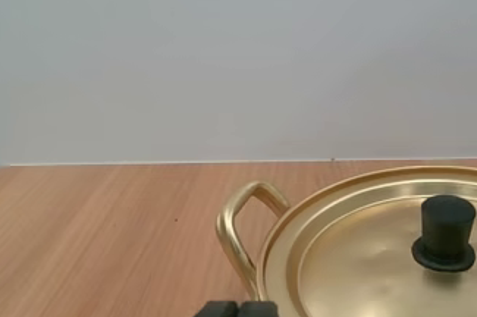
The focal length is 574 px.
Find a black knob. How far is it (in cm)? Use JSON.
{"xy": [446, 235], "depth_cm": 23.3}
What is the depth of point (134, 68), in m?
0.465
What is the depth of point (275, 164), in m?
0.496
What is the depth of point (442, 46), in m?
0.441
